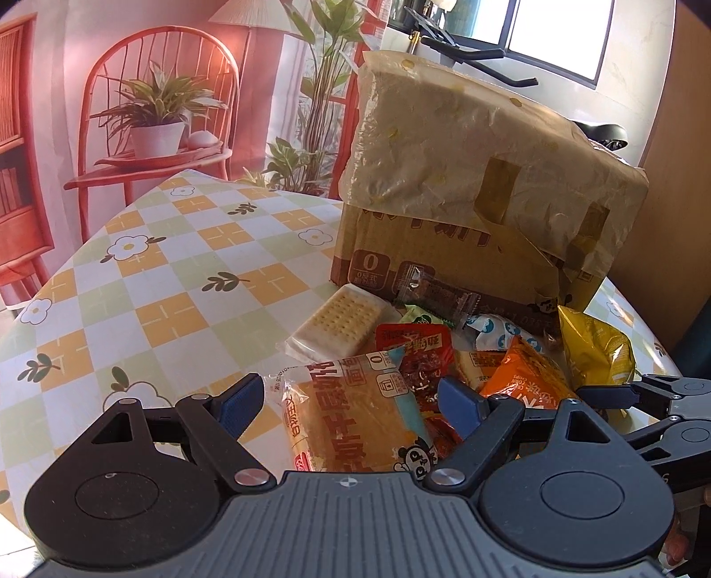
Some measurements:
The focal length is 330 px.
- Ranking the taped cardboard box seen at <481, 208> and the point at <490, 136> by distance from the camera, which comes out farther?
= taped cardboard box seen at <481, 208>
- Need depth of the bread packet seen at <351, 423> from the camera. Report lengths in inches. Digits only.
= 6.8
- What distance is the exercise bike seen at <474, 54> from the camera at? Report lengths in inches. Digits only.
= 28.2
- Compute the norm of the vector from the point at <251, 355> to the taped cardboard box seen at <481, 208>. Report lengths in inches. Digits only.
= 8.7
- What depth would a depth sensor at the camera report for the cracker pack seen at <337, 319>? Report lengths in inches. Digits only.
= 10.6
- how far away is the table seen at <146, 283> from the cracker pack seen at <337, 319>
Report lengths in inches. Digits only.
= 7.6
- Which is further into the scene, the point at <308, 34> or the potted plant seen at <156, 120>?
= point at <308, 34>
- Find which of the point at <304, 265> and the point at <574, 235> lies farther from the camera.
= point at <304, 265>
